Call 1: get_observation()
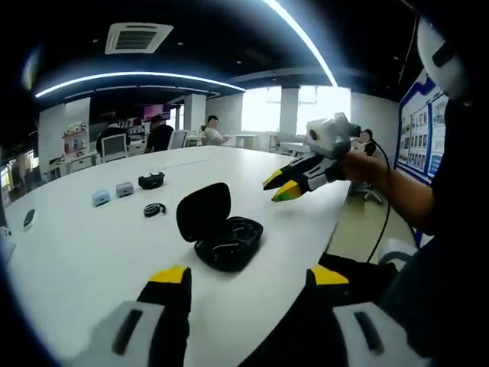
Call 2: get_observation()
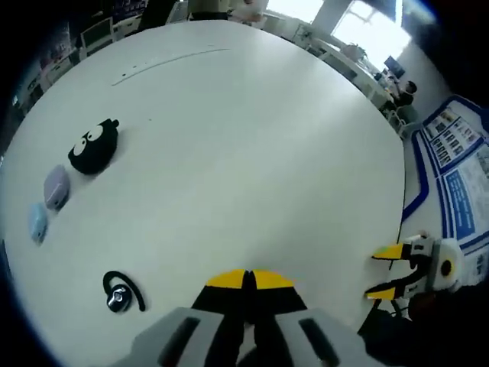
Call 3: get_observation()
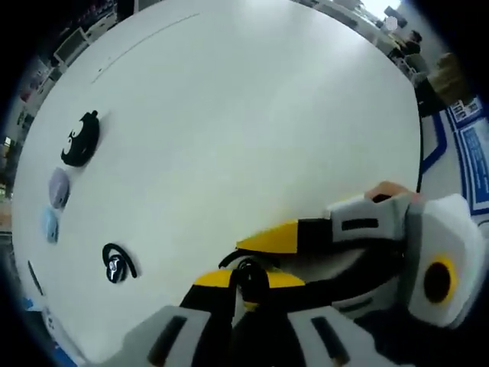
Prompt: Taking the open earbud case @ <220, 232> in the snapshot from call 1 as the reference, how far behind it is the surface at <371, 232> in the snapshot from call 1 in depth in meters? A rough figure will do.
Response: 1.3 meters

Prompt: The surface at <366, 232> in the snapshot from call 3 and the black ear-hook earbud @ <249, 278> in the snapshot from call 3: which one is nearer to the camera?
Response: the surface at <366, 232> in the snapshot from call 3

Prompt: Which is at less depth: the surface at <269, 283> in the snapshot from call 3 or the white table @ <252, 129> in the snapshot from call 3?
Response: the surface at <269, 283> in the snapshot from call 3

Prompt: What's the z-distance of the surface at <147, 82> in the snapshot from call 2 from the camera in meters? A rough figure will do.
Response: 0.2 meters

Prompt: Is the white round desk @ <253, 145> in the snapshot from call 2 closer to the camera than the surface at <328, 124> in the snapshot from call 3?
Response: no

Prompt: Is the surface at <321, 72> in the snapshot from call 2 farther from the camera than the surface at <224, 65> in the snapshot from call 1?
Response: no

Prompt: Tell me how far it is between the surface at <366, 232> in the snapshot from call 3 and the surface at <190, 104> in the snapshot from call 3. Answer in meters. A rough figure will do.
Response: 0.2 meters

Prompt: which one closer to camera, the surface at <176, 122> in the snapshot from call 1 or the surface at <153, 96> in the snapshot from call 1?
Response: the surface at <153, 96> in the snapshot from call 1

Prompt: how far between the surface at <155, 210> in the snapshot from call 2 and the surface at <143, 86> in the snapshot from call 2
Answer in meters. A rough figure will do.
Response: 0.2 meters

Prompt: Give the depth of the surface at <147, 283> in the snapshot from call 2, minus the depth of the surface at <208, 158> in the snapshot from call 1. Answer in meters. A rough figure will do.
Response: -0.6 meters

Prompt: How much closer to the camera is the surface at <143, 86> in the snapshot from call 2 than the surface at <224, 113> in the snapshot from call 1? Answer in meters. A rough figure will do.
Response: 5.7 meters

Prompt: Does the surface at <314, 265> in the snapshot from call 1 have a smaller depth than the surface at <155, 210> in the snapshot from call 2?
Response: no

